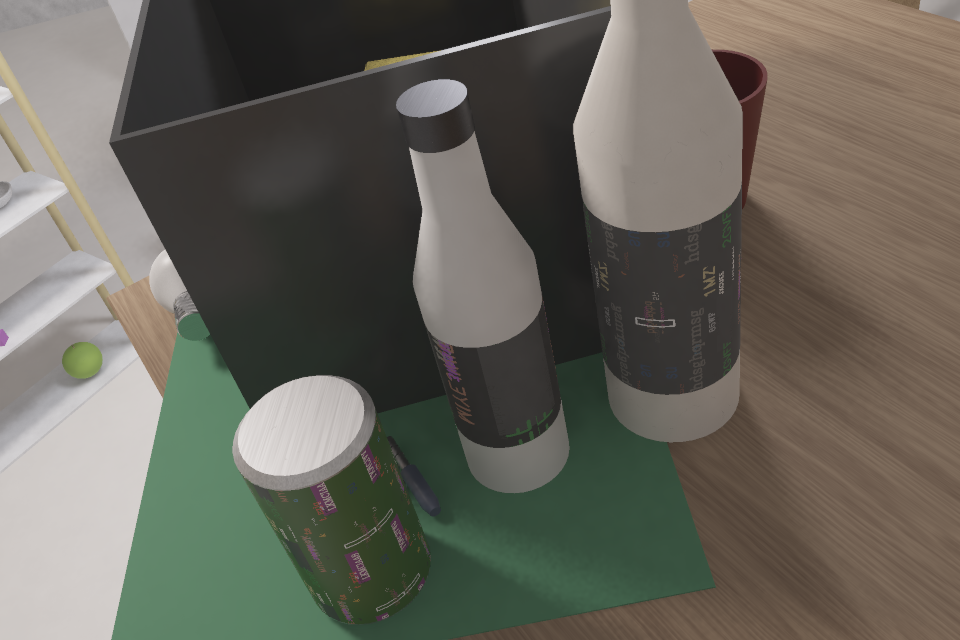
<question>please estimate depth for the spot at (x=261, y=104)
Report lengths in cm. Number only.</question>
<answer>42.6</answer>
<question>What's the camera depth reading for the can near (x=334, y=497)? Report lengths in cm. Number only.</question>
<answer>39.3</answer>
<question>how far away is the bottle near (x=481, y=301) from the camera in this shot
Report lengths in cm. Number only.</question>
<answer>41.4</answer>
